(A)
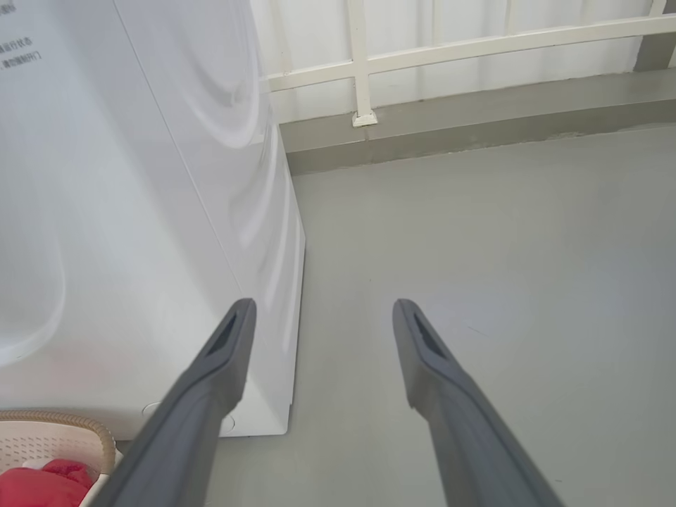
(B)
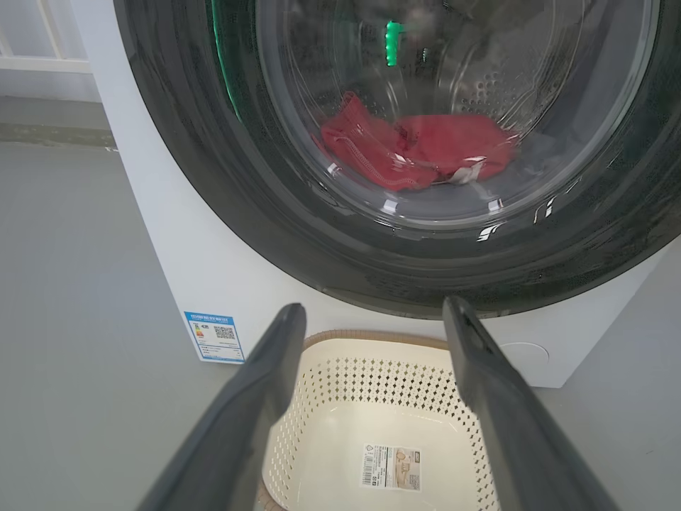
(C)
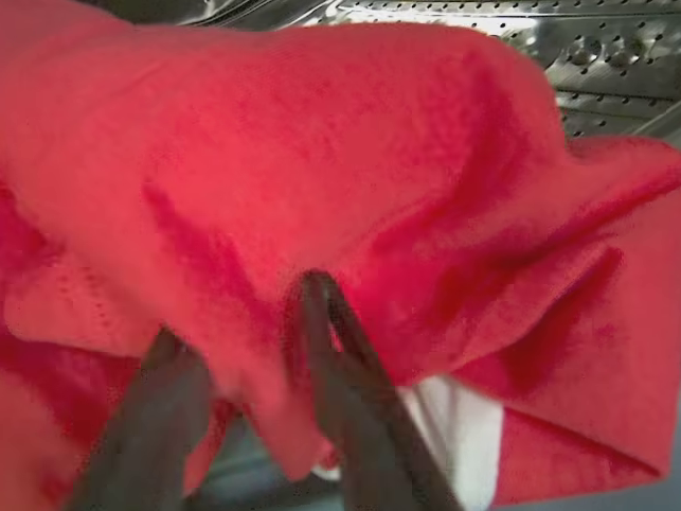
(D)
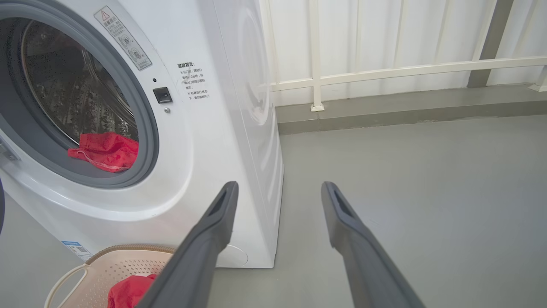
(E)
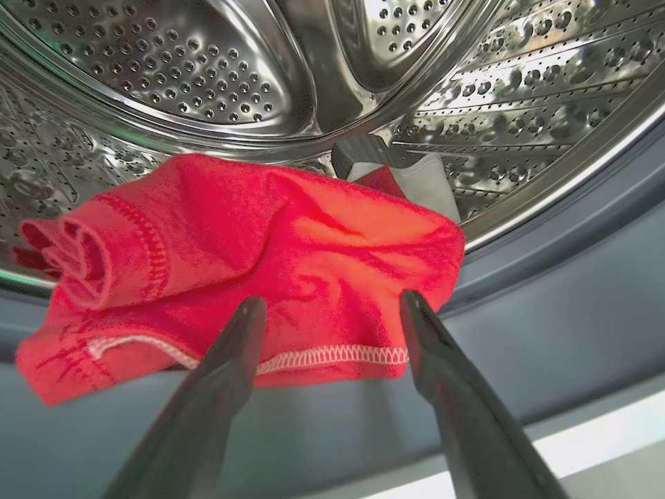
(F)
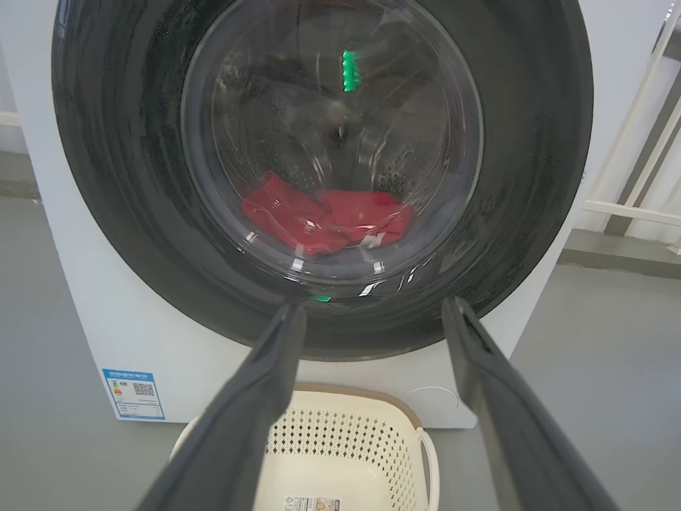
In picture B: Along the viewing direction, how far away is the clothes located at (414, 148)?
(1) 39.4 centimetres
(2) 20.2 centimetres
1
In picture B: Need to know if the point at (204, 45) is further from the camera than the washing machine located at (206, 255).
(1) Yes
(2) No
2
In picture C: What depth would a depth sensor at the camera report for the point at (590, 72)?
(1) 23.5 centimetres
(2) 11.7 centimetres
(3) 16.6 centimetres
1
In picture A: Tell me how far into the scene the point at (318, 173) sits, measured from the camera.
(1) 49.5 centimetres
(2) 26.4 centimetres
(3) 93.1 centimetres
3
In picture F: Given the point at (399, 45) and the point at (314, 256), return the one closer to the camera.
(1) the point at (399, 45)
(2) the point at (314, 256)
1
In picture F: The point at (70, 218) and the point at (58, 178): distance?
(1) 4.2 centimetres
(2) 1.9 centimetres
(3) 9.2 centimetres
1
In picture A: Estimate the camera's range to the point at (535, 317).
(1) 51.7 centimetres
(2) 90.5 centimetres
1
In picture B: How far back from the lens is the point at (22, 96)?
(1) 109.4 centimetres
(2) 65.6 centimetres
1
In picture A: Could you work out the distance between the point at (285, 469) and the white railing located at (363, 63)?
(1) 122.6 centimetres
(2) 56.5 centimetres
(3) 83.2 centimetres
3
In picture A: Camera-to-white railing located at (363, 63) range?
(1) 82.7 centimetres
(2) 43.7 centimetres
1
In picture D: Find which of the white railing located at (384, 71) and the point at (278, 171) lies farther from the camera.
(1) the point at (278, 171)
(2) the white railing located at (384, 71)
2
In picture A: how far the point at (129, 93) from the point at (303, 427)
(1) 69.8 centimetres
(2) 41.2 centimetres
2
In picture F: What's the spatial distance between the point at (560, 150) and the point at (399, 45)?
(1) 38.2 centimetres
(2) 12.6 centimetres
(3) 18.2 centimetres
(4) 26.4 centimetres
3
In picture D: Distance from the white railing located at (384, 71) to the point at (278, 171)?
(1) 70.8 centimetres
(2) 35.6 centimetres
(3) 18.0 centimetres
1
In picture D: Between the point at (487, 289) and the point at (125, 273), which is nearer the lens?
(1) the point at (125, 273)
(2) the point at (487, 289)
2
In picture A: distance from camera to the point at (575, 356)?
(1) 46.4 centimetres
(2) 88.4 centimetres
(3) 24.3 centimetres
1
